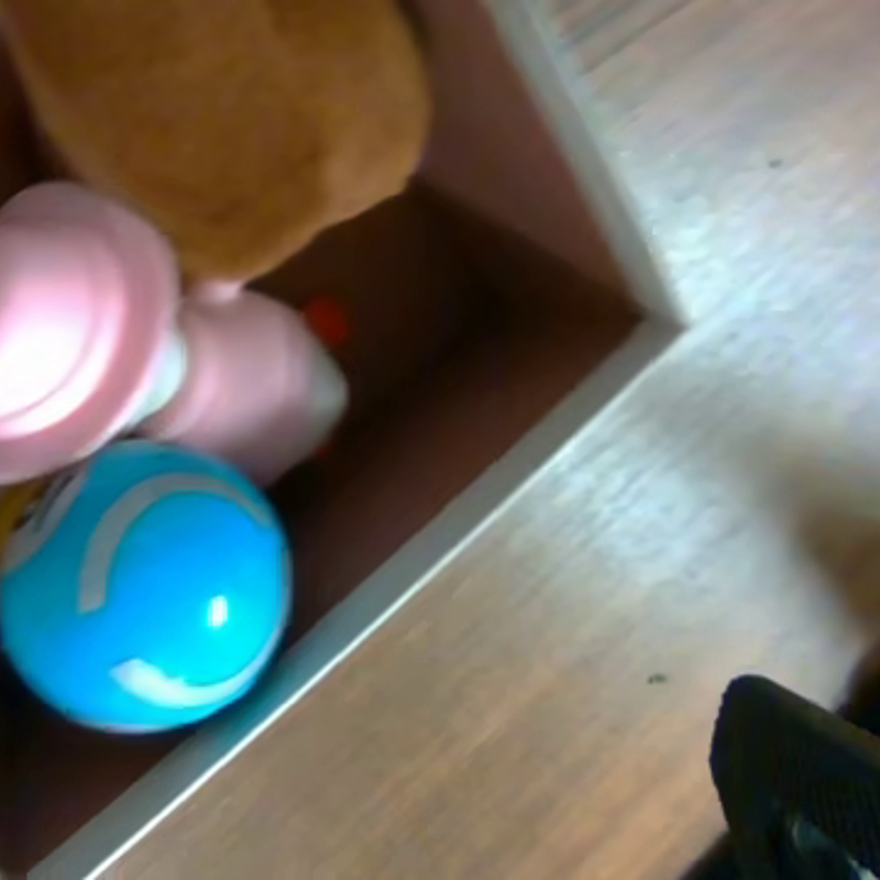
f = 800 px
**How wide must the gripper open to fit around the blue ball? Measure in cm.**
5.6

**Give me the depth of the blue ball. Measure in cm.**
14.5

